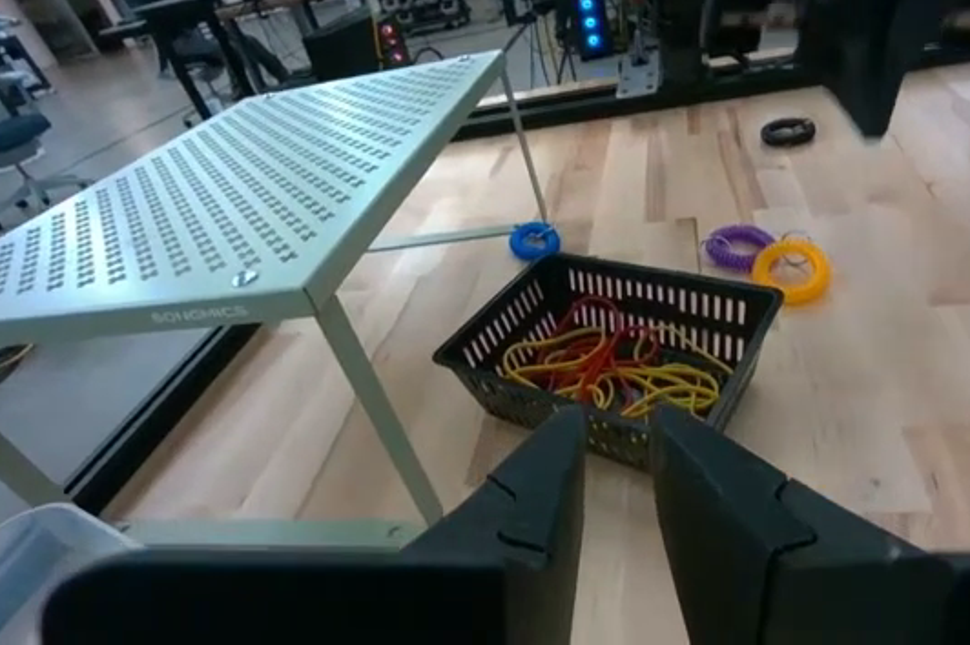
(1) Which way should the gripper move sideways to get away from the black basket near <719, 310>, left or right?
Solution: left
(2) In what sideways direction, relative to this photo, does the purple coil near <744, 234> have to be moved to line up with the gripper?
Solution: left
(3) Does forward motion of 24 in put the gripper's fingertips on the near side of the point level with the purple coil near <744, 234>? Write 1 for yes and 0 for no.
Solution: 0
